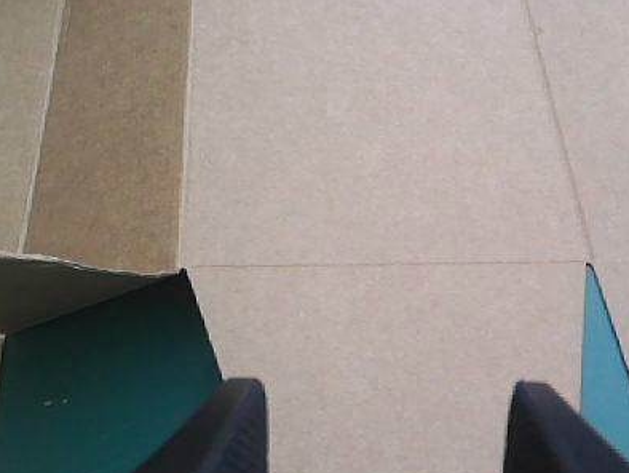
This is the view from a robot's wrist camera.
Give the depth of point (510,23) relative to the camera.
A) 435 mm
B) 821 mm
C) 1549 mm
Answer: A
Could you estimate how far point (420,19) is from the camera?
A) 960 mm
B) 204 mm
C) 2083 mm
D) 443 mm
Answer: D
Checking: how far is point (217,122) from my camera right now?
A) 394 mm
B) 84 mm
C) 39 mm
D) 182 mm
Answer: A
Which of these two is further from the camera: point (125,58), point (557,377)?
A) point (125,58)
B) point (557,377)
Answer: A
